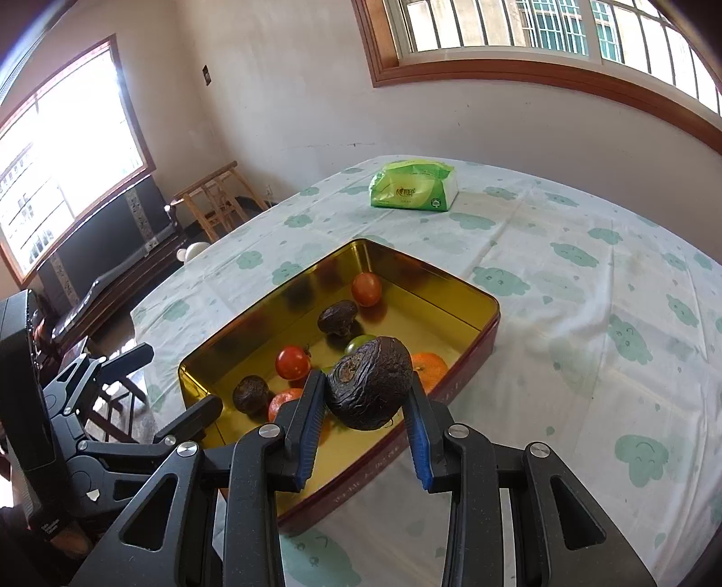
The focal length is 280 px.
<question>Which of the green tissue pack at (413, 186) or the gold tin tray at (433, 280) is the shorter distance from the camera?</question>
<answer>The gold tin tray</answer>
<question>How far is the point at (512, 180) from me, looking through this camera?</question>
<answer>17.9in</answer>
<question>Need depth of the point at (469, 135) from the camera.</question>
<answer>27.5in</answer>
<question>I need the depth offset of the point at (412, 79) relative to the point at (309, 515), please.</question>
<answer>21.7in</answer>
<question>Please tell me whether the point at (291, 160) or the point at (286, 295) is farther from the camera.</question>
<answer>The point at (291, 160)</answer>
<question>Check: the point at (524, 299) nearer than 5in to camera? Yes or no?</question>
<answer>No</answer>
<question>What distance separates the gold tin tray at (433, 280) from the green tissue pack at (413, 186)?</question>
<answer>9.0in</answer>
